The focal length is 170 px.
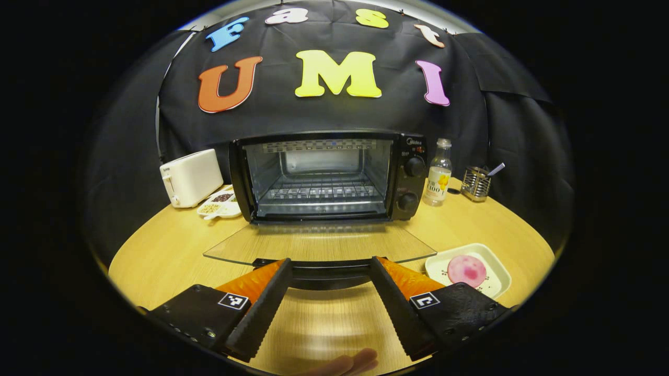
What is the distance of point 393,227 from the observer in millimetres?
289

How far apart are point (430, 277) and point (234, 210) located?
15.78 inches

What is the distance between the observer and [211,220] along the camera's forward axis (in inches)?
12.38

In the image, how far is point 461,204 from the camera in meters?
0.346

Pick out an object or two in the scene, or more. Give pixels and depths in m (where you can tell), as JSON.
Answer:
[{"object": "wire rack", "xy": [321, 190]}, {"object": "bottle", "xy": [438, 180], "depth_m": 0.327}, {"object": "door handle", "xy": [326, 270], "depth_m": 0.139}, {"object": "tray", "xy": [494, 263]}, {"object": "wooden table", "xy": [486, 224]}, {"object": "pink food", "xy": [466, 270]}]

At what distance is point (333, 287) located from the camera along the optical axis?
13.7cm

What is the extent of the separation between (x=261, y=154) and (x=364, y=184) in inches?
9.31

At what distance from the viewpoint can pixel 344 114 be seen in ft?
1.718

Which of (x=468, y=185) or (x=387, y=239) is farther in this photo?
(x=468, y=185)

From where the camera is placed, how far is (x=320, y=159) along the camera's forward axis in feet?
1.641

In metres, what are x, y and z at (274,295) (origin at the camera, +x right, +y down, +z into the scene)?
(-0.040, 0.081, 0.089)

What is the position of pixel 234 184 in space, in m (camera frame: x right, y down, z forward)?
(-0.166, -0.013, 0.249)

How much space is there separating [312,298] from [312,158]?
0.428m

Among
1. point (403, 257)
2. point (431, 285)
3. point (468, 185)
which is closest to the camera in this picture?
point (431, 285)

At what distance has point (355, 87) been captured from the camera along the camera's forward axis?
0.492 m

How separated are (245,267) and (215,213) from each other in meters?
0.197

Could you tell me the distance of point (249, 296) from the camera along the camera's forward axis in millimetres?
74

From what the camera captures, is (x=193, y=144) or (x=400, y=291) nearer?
(x=400, y=291)
